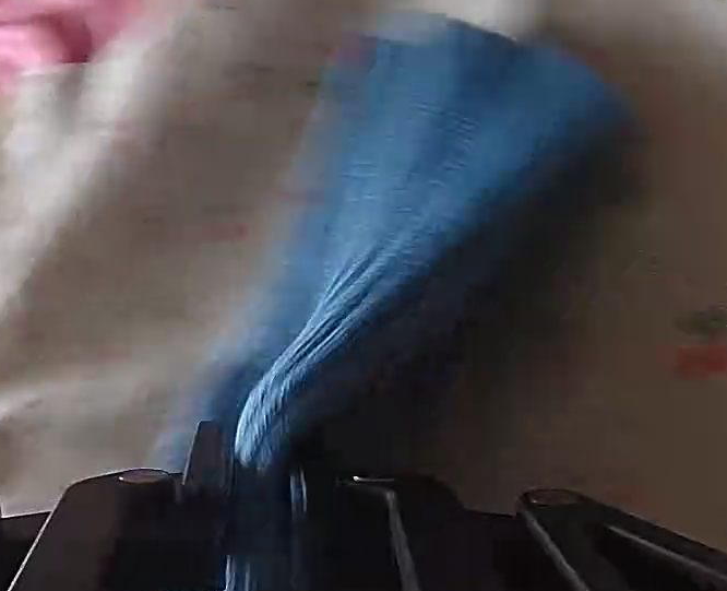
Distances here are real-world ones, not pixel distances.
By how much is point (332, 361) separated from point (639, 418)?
5.2 cm

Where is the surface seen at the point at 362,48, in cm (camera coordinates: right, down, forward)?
(0.1, -5.9, 19.1)

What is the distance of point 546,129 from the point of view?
0.120 meters

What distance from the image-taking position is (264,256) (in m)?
0.221

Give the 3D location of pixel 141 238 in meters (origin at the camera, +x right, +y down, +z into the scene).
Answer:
(-0.068, -0.017, 0.244)

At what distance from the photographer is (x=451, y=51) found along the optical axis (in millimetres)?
130

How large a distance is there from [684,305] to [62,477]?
0.699 ft

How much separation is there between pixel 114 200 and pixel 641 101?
0.556 ft

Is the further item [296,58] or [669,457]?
[296,58]

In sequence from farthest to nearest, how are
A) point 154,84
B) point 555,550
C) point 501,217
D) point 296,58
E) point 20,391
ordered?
point 20,391 → point 154,84 → point 296,58 → point 501,217 → point 555,550

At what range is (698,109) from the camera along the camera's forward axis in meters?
0.129

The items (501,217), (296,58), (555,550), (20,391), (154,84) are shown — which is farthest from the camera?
(20,391)

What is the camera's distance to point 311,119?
21.0cm

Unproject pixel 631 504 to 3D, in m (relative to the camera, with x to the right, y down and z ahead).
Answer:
(0.044, 0.034, 0.123)

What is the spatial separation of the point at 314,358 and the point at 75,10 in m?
0.391

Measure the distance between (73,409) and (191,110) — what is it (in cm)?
10.8

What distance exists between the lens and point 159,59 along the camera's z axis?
9.45 inches

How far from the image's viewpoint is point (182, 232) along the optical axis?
0.236 metres

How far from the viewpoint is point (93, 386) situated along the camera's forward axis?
256mm

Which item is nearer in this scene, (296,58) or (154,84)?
(296,58)

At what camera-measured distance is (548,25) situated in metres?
0.155

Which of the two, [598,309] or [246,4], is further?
[246,4]
